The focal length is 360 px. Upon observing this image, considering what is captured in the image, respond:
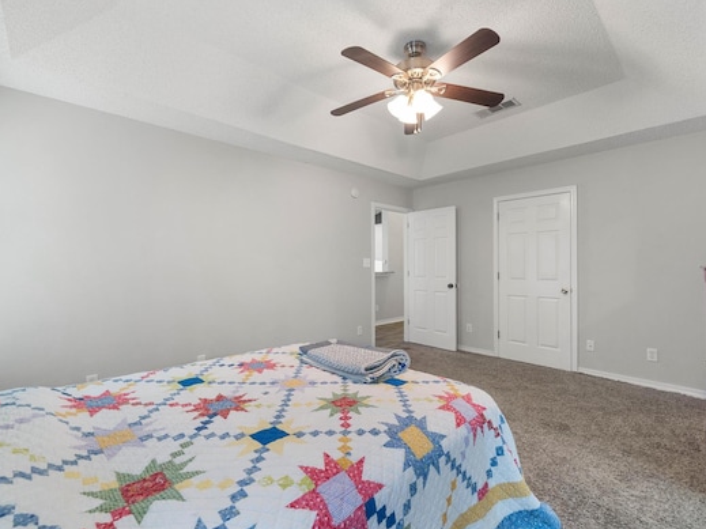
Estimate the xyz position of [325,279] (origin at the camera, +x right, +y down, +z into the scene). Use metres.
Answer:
(-0.32, 0.18, 4.32)

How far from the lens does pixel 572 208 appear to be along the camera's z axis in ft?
12.6

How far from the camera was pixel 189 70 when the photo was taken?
259 cm

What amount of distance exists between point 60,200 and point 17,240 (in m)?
0.37

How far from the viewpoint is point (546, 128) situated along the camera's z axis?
3559 millimetres

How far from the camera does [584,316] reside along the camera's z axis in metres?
3.79

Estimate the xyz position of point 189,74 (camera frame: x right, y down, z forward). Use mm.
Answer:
(-1188, -1391, 2609)

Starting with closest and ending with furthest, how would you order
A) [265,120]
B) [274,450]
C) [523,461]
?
[274,450], [523,461], [265,120]

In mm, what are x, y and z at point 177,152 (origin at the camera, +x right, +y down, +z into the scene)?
(-1537, -982, 3158)

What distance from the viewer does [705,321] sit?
3111mm

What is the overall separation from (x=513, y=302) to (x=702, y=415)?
6.25ft

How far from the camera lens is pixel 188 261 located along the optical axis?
10.6ft

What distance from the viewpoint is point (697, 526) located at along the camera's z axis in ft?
5.31

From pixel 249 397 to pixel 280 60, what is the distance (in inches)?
94.6

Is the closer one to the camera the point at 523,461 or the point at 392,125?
the point at 523,461

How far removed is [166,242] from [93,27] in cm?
156

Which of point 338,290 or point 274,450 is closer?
point 274,450

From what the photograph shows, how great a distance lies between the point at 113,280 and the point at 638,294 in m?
4.70

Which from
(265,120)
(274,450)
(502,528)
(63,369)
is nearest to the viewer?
(274,450)

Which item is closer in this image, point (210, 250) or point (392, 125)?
point (210, 250)

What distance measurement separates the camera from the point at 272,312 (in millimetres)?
3833

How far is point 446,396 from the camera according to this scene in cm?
148

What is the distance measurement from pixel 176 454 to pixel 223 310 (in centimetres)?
252
